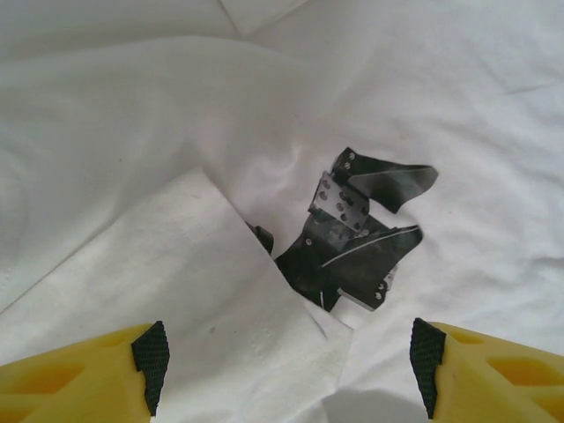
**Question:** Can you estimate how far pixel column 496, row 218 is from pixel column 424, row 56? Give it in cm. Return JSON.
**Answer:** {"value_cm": 10}

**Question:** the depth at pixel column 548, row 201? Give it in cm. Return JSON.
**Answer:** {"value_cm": 20}

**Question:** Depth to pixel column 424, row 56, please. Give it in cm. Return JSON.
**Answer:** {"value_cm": 16}

